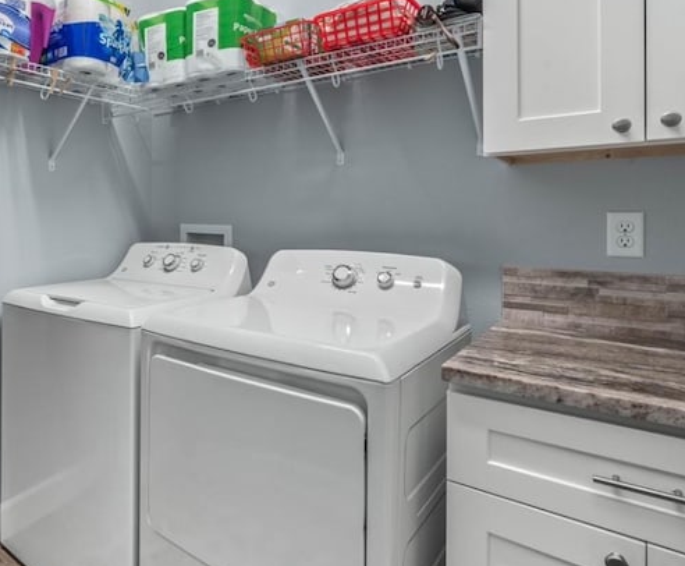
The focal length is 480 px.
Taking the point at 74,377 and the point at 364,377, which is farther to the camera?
the point at 74,377

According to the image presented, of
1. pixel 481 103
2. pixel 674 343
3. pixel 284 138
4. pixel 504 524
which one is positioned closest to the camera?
pixel 504 524

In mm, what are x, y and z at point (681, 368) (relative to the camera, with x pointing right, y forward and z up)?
(754, 1027, -190)

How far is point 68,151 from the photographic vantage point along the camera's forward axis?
83.2 inches

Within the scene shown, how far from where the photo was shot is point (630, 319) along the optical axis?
1.32 m

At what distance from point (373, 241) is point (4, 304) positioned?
138 cm

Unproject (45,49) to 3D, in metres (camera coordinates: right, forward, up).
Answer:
(-1.07, 1.77, 0.85)

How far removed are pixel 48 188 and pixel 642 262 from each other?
7.28 feet

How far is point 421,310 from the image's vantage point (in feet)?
4.68

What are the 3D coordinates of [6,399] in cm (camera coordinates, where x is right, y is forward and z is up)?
(-125, 191, -43)

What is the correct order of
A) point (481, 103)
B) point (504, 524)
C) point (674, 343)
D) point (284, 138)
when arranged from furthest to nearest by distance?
point (284, 138), point (481, 103), point (674, 343), point (504, 524)

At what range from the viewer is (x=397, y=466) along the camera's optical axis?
3.49 feet

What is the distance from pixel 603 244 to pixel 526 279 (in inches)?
9.6

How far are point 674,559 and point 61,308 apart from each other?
175 centimetres

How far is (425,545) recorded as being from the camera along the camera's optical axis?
1.22 m

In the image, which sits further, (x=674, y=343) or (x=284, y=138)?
(x=284, y=138)

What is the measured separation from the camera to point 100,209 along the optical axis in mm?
2246

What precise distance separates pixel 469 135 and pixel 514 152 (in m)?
0.38

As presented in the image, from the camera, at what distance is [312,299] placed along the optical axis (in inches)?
64.9

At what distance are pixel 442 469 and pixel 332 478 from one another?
1.24ft

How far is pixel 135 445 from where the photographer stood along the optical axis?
148 centimetres

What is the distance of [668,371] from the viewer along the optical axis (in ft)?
3.31

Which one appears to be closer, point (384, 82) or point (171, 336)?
point (171, 336)
